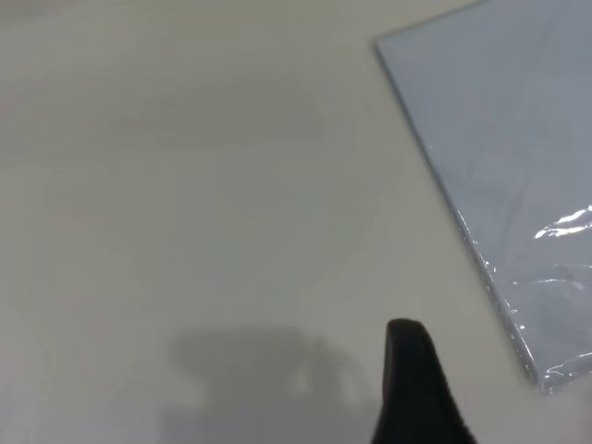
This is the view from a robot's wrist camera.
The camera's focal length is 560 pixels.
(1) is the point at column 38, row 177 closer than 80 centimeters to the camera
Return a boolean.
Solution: True
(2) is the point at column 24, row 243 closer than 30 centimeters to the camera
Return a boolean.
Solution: False
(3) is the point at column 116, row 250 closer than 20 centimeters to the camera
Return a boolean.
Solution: False
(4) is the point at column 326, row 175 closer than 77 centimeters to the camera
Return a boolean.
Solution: True
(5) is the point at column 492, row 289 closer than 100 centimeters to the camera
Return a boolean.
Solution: True
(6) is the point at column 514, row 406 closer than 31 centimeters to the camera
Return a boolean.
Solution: False
